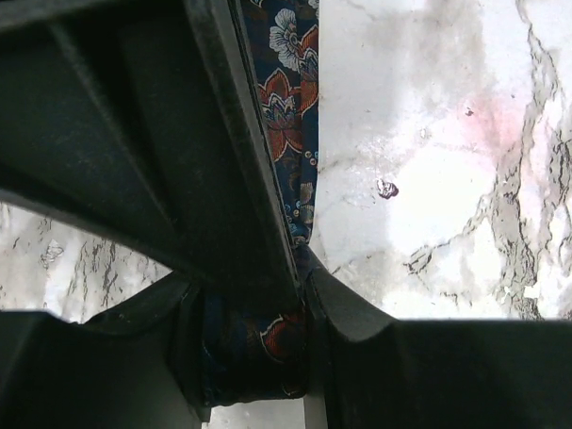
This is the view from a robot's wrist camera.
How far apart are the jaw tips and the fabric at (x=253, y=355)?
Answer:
roughly 4.4 centimetres
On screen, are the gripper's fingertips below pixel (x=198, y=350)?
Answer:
no
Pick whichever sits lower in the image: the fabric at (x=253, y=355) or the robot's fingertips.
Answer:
the fabric at (x=253, y=355)
